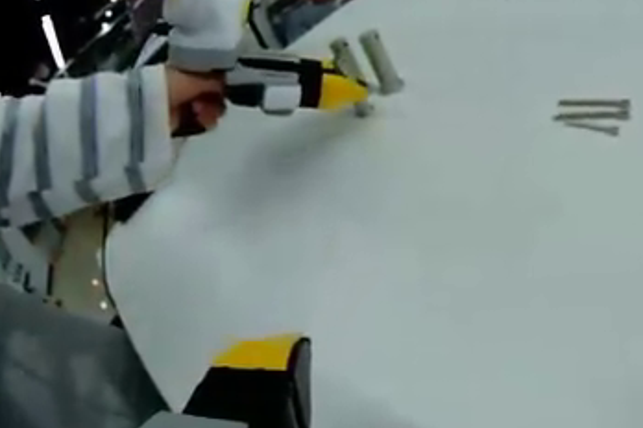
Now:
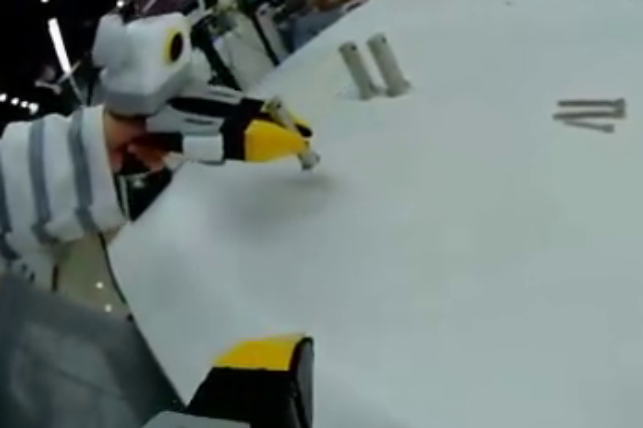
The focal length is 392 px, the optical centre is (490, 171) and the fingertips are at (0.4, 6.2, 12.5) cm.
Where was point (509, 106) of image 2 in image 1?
[507, 105]
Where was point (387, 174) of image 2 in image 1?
[382, 177]
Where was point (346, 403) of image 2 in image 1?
[346, 398]
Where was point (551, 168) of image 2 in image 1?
[553, 172]
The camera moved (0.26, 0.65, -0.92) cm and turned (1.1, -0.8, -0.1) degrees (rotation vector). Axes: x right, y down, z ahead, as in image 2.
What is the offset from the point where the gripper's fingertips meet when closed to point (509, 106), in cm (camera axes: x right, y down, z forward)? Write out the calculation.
Match in image 1: (507, 105)
Lens distortion: small
Corrected for the turn = (507, 105) rotated by (-1.1, 0.8, 0.1) degrees = (513, 113)
Parallax in y = 113 − 106 = 7 px, too small to triangulate
Depth by eye ≈ 31.6 cm
Right of the camera = (x − centre x) × depth / focal length = (509 − 490) × 31.6 / 392 = 1.5 cm
Down from the camera = (y − centre y) × depth / focal length = (106 − 171) × 31.6 / 392 = -5.2 cm
From the fingertips = (right, down, depth) − fingertips = (1.5, -5.2, 31.6) − (0.4, 6.2, 12.5) = (1.1, -11.4, 19.1) cm
Between the fingers? no
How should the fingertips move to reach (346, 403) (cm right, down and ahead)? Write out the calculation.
Match in image 1: (346, 398)
Lens distortion: too large to triangulate
Depth by eye ≈ 15.8 cm
Right of the camera ≈ -7.0 cm
Down from the camera ≈ 11.4 cm
From the fingertips = (right, down, depth) − fingertips = (-7.0, 11.4, 15.8) − (0.4, 6.2, 12.5) = (-7.4, 5.2, 3.3) cm
Between the fingers? no
